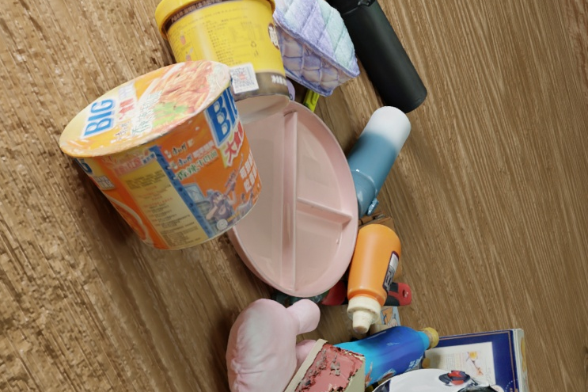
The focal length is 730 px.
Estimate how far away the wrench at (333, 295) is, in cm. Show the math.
Edges: (272, 293), (411, 293)
Real span across the view ≈ 17.9 cm
Span in the image = 411 - 272 = 139 px
Depth = focal length × real span / span in the image = 730 × 17.9 / 139 = 94.0 cm
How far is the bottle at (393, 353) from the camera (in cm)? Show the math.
Edges: (335, 346), (438, 336)
Real span across the view ≈ 13.7 cm
Span in the image = √((438 - 335)² + (346 - 336)²) = 103 px
Depth = focal length × real span / span in the image = 730 × 13.7 / 103 = 97.1 cm
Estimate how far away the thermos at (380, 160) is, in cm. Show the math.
Edges: (406, 115), (359, 217)
Real span across the view ≈ 15.9 cm
Span in the image = √((406 - 359)² + (217 - 115)²) = 112 px
Depth = focal length × real span / span in the image = 730 × 15.9 / 112 = 103.6 cm
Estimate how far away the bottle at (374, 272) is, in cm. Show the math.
Edges: (383, 224), (357, 335)
Real span across the view ≈ 14.3 cm
Span in the image = √((383 - 357)² + (335 - 224)²) = 114 px
Depth = focal length × real span / span in the image = 730 × 14.3 / 114 = 91.6 cm
